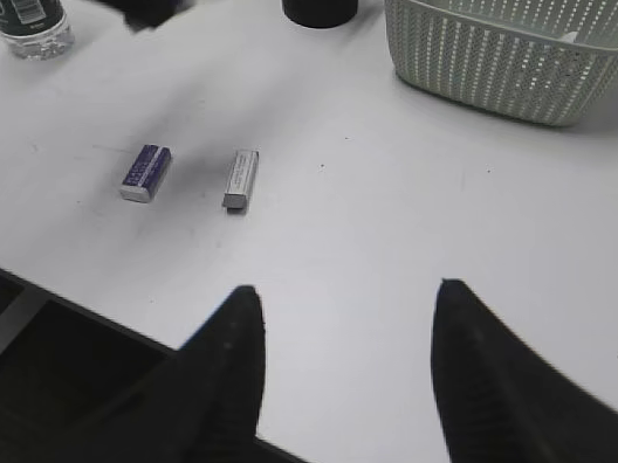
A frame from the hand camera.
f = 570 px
So in this shot, is the basket at (520, 33) right or left of the blue-and-white eraser at (142, 181)?

right

Relative to the photo, should the blue-and-white eraser at (142, 181) be pushed down or up so it arrives at the basket at (520, 33)?

up

